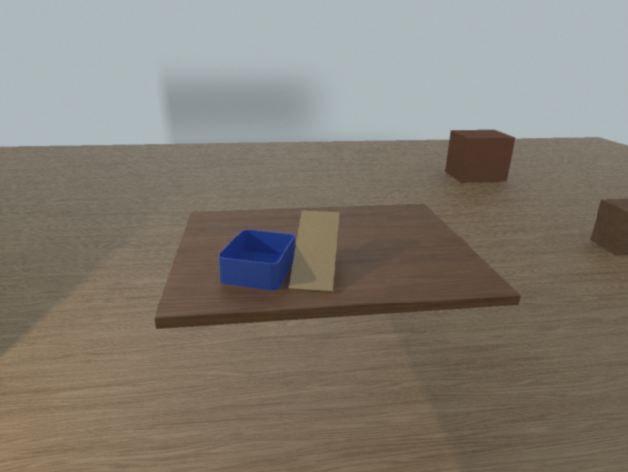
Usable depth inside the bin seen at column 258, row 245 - 64mm
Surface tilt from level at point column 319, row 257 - 24°
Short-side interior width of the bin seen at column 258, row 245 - 140mm
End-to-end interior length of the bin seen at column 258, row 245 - 168mm
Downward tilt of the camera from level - 24°
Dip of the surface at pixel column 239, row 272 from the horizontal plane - 90°
